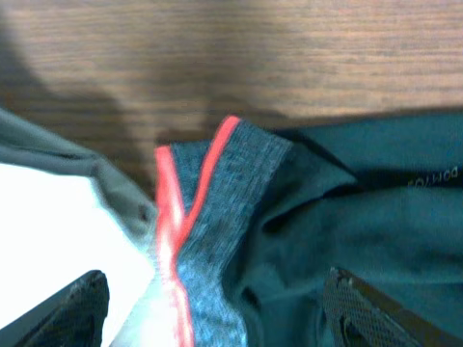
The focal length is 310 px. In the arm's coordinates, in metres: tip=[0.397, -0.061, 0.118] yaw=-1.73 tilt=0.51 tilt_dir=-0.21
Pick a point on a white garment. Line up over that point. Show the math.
White garment: pixel (13, 226)
Spot straight below the gripper: (211, 241)
Error right in the image: about -0.077 m
Error up in the image: about 0.013 m
Image right, in the arm's axes = (cos(yaw), sin(yaw)) = (cos(-1.73), sin(-1.73)) = (-0.159, -0.987)
Image up, in the arm's axes = (-sin(yaw), cos(yaw)) = (0.987, -0.159)
Move = error right * image right + error up * image up = -0.077 * (-0.159, -0.987) + 0.013 * (0.987, -0.159) = (0.025, 0.074) m
Target = tip + move = (0.397, -0.061) + (0.025, 0.074) = (0.422, 0.013) m
Distance to move = sqrt(0.025^2 + 0.074^2) = 0.078 m
Already lined up (within 0.02 m)? 0.078 >= 0.02, so no
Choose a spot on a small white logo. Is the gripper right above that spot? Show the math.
Small white logo: pixel (425, 181)
Spot straight below the gripper: (211, 241)
Error right in the image: about 0.147 m
Error up in the image: about 0.036 m
Image right, in the arm's axes = (cos(yaw), sin(yaw)) = (cos(-1.73), sin(-1.73)) = (-0.159, -0.987)
Image up, in the arm's axes = (-sin(yaw), cos(yaw)) = (0.987, -0.159)
Move = error right * image right + error up * image up = 0.147 * (-0.159, -0.987) + 0.036 * (0.987, -0.159) = (0.012, -0.151) m
Target = tip + move = (0.397, -0.061) + (0.012, -0.151) = (0.409, -0.212) m
Distance to move = sqrt(0.012^2 + (-0.151)^2) = 0.151 m
Lined up (within 0.02 m)? 0.151 >= 0.02, so no
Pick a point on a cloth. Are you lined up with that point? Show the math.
Cloth: pixel (383, 198)
Spot straight below the gripper: (211, 241)
Error right in the image: about 0.106 m
Error up in the image: about 0.025 m
Image right, in the arm's axes = (cos(yaw), sin(yaw)) = (cos(-1.73), sin(-1.73)) = (-0.159, -0.987)
Image up, in the arm's axes = (-sin(yaw), cos(yaw)) = (0.987, -0.159)
Move = error right * image right + error up * image up = 0.106 * (-0.159, -0.987) + 0.025 * (0.987, -0.159) = (0.008, -0.109) m
Target = tip + move = (0.397, -0.061) + (0.008, -0.109) = (0.405, -0.170) m
Distance to move = sqrt(0.008^2 + (-0.109)^2) = 0.109 m
Lined up (within 0.02 m)? 0.109 >= 0.02, so no
